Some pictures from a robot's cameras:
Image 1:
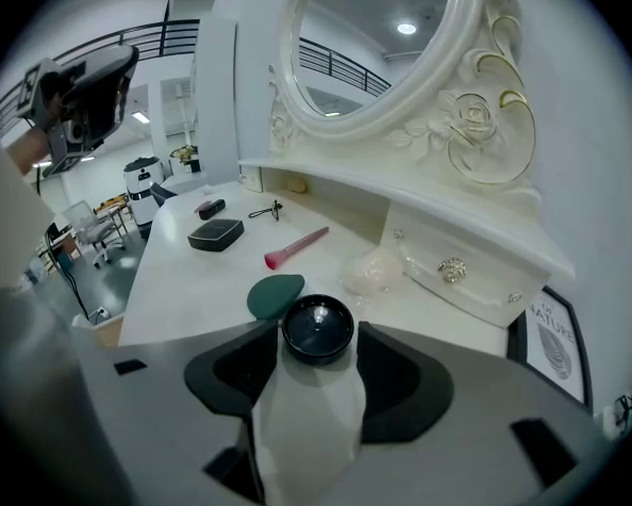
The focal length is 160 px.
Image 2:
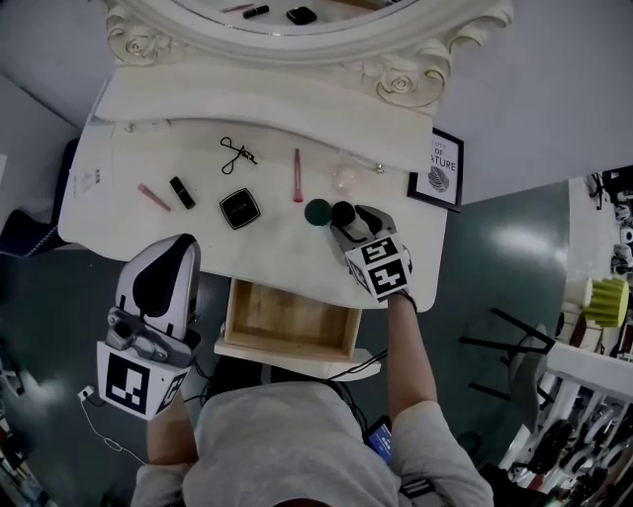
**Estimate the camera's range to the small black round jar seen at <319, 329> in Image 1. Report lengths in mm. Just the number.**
101

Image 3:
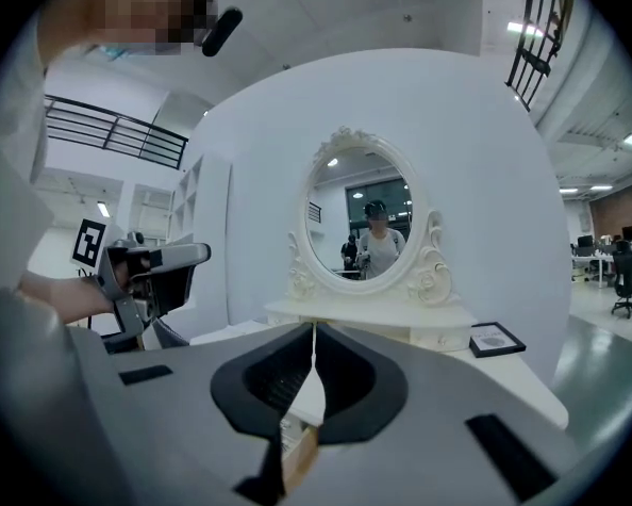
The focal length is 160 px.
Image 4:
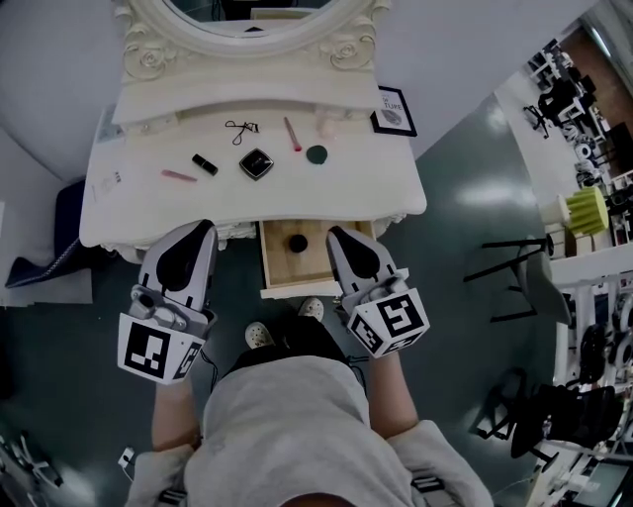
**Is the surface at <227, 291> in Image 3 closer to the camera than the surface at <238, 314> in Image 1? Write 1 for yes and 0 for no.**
0

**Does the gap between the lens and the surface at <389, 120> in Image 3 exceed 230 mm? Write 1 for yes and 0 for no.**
1

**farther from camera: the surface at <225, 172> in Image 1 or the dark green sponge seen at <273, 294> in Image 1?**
surface at <225, 172> in Image 1

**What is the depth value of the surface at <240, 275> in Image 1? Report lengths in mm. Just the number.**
168

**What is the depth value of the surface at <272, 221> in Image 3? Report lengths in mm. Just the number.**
855

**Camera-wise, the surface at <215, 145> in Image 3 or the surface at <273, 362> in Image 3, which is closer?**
surface at <273, 362> in Image 3

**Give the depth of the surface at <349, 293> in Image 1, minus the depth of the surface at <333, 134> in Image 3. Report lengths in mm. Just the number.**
-455

